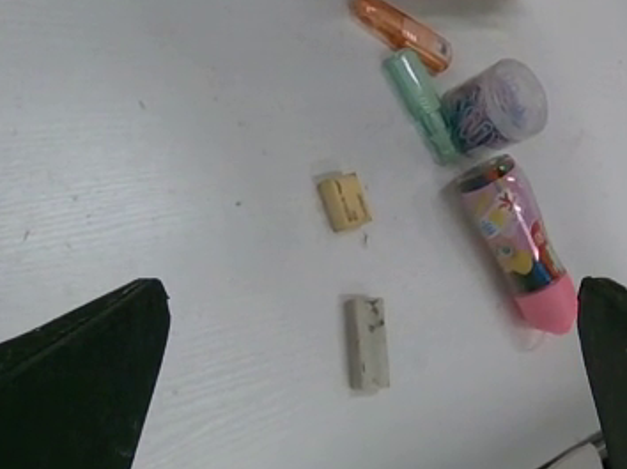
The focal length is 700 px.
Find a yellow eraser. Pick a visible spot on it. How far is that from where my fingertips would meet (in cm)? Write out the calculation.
Where the fingertips would meet: at (367, 292), depth ≈ 14.9 cm
Yellow eraser: at (344, 199), depth ≈ 42.3 cm
Forward = object depth - fingertip depth = 42.3 - 14.9 = 27.4 cm
Right of the fingertips ≈ -2.5 cm
Down from the fingertips ≈ -2.7 cm
Straight-line distance = sqrt(forward^2 + right^2 + down^2) = sqrt(27.4^2 + (-2.5)^2 + (-2.7)^2) = 27.6 cm
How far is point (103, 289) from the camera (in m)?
0.334
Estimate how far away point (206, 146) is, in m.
0.387
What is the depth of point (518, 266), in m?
0.480
